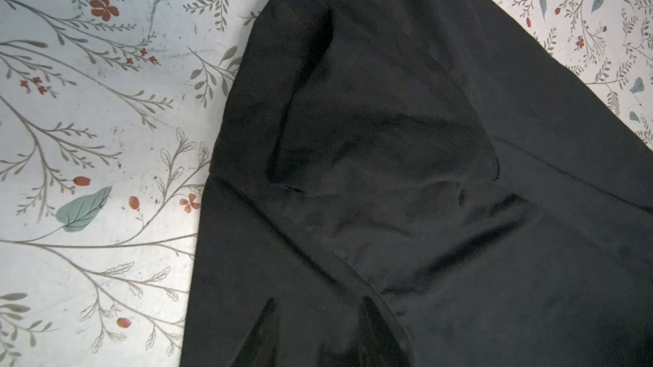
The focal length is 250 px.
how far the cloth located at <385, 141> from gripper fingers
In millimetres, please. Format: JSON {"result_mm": 126}
